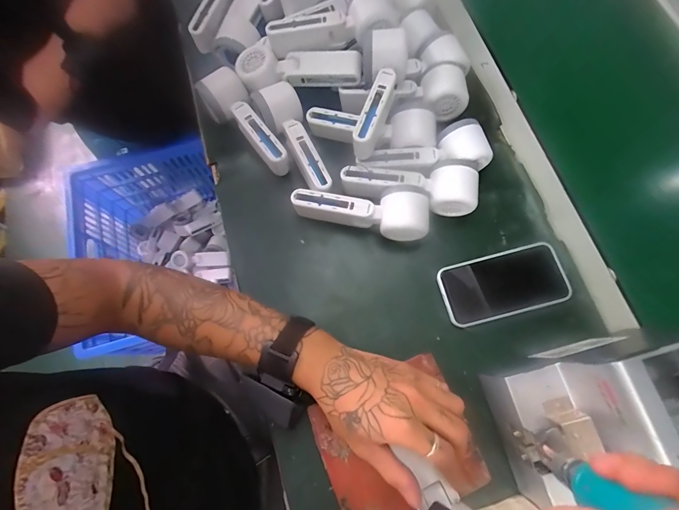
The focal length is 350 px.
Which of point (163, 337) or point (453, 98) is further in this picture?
point (453, 98)

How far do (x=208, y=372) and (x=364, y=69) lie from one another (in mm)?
483

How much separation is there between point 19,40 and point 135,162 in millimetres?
383

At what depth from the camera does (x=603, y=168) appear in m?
1.152

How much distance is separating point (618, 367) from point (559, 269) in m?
0.174

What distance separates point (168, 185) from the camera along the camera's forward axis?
940 millimetres

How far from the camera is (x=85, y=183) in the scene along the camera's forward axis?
2.712ft

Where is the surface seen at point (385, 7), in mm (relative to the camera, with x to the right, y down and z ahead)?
(59, -321, 450)

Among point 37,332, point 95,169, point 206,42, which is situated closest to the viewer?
point 37,332

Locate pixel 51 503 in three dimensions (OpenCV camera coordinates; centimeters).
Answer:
(-18.2, 15.7, 21.8)

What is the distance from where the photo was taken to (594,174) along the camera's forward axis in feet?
3.857

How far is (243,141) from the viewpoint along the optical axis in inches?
19.03

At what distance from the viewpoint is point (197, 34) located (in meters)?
0.470

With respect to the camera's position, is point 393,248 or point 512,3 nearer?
point 393,248

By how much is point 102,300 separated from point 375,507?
0.320 metres

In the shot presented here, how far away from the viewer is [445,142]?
43.1cm

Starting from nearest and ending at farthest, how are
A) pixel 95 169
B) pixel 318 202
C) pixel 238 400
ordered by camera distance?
pixel 318 202, pixel 238 400, pixel 95 169

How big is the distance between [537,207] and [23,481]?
1.773 ft

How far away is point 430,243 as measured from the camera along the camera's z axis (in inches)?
17.24

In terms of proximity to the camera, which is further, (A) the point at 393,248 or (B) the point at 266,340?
(A) the point at 393,248

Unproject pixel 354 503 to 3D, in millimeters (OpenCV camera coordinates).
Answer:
(14, 237, 330)

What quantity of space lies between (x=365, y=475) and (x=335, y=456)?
3.4 cm

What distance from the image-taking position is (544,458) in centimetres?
30.4
